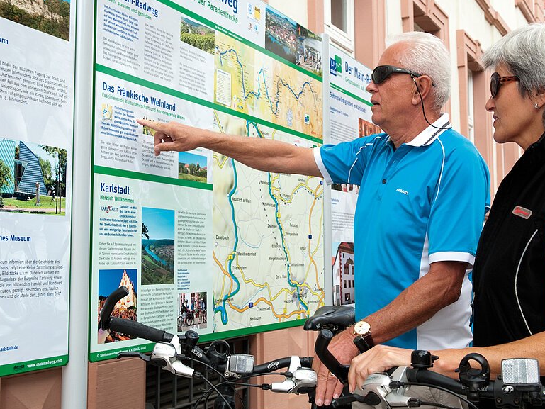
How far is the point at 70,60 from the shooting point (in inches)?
114

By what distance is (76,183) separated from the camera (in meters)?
2.82

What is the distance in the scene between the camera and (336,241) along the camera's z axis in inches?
204

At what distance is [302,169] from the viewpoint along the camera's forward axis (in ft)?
11.3

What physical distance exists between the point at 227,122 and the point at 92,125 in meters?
1.07

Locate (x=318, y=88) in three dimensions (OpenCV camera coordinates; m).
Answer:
(0.32, -0.81, 4.98)

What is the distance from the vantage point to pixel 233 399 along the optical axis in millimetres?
2257

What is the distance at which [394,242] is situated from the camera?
275 cm

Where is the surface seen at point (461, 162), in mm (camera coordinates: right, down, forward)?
(724, -160, 2731)

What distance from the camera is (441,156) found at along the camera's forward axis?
277 cm

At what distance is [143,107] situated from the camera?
10.5 feet

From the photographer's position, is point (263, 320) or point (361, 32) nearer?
point (263, 320)

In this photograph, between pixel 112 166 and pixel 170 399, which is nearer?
pixel 112 166

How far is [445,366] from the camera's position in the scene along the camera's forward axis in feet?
5.66

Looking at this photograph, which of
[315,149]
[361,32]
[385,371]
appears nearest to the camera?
[385,371]

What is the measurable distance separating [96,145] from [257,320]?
163 centimetres

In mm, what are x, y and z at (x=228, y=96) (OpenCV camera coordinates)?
(-235, -582, 3862)

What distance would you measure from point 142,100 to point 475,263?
1.72m

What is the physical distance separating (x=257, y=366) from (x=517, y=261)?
0.83 metres

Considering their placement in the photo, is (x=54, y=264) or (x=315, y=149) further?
(x=315, y=149)

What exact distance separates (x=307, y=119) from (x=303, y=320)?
132cm

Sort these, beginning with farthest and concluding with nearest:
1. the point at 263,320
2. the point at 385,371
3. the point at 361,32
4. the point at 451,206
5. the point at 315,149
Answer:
1. the point at 361,32
2. the point at 263,320
3. the point at 315,149
4. the point at 451,206
5. the point at 385,371

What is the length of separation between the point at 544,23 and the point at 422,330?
1.25 m
